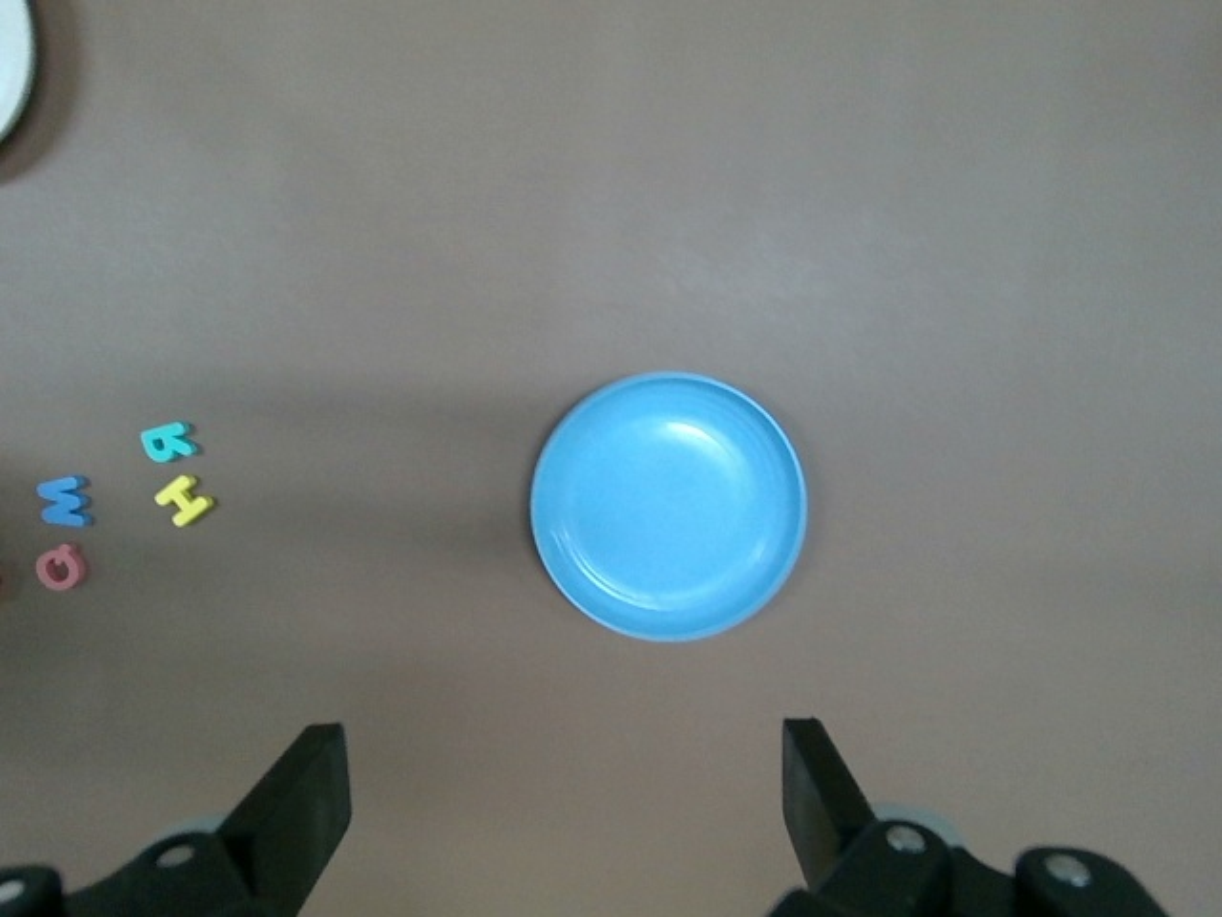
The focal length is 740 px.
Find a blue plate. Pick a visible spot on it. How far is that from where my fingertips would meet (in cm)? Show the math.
Where the fingertips would meet: pixel (566, 730), depth: about 16.4 cm
Blue plate: pixel (669, 495), depth: about 54.9 cm
Forward = object depth - fingertip depth = 54.9 - 16.4 = 38.5 cm
Right of the fingertips: about 5.1 cm
Down from the fingertips: about -3.4 cm
Total distance = sqrt(forward^2 + right^2 + down^2) = sqrt(38.5^2 + 5.1^2 + (-3.4)^2) = 39.0 cm
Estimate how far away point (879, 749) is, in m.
0.580
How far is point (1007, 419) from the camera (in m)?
0.537
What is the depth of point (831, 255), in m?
0.523
